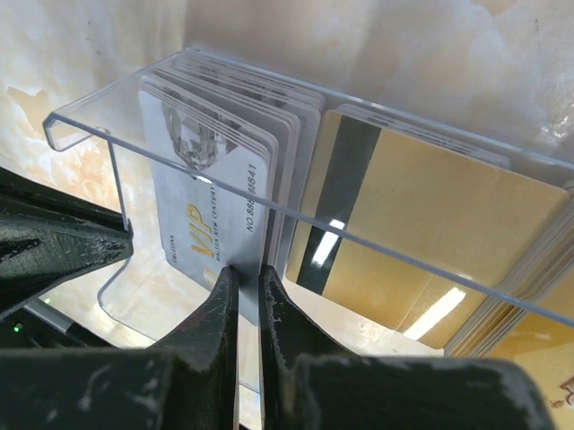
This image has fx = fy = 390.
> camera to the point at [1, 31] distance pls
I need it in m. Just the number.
0.169
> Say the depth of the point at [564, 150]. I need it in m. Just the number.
0.114
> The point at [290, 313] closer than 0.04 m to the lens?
Nope
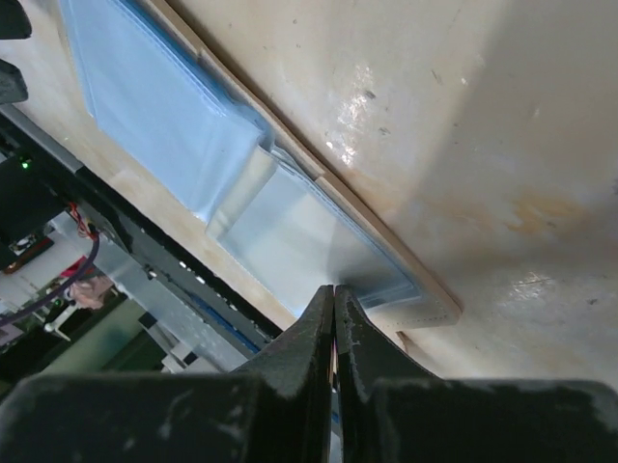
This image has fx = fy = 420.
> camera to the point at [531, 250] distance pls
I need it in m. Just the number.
0.083
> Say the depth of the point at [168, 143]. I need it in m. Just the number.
0.162
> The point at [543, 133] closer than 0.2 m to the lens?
Yep
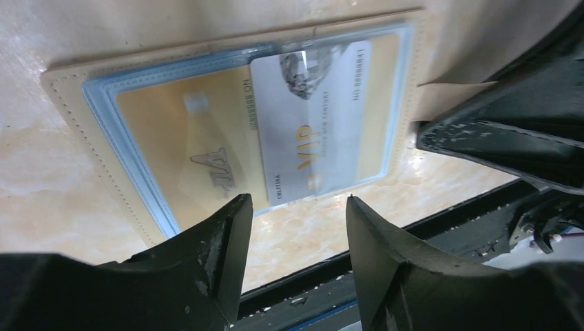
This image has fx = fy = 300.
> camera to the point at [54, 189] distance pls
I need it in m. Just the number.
0.132
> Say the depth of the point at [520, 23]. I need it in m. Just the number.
0.161
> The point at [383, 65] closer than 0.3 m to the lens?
Yep
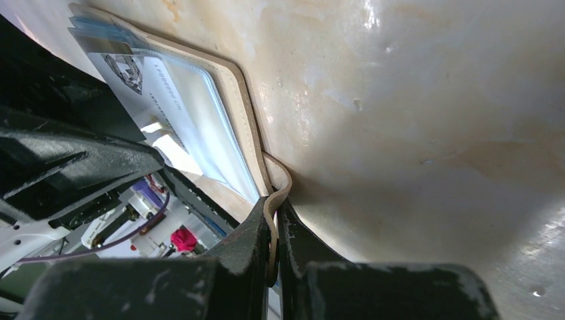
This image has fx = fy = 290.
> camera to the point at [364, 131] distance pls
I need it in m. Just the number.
0.074
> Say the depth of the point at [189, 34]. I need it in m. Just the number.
0.105
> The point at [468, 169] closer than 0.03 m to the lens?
Nope
